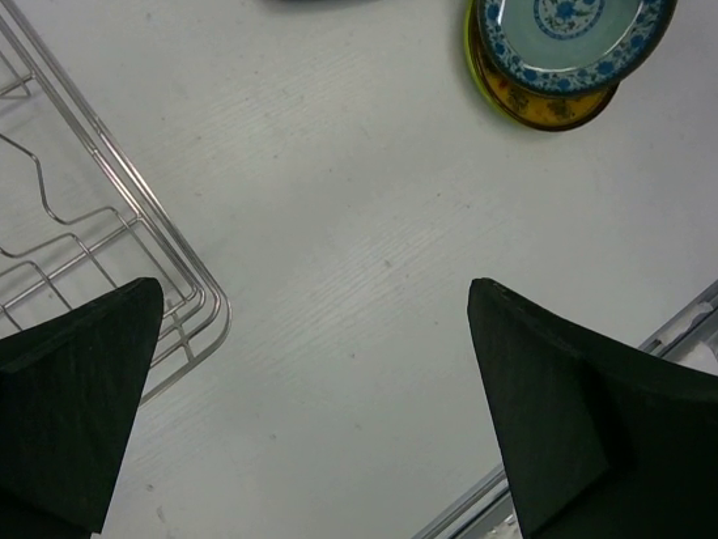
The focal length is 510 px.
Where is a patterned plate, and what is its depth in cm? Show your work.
Position in the image: (563, 29)
Edge pixels: (479, 3), (675, 3)
Size in the image = 675 - 479 = 196 px
Real size ≈ 14.9 cm
Distance = focal length · real size / size in the image = 510 · 14.9 / 196 = 38.8 cm
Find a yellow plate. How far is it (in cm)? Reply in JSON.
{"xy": [540, 113], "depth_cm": 43.1}
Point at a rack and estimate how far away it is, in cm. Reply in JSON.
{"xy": [37, 217], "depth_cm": 33.7}
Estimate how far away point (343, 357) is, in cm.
40.1
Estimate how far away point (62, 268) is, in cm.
34.1
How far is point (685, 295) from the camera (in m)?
0.503
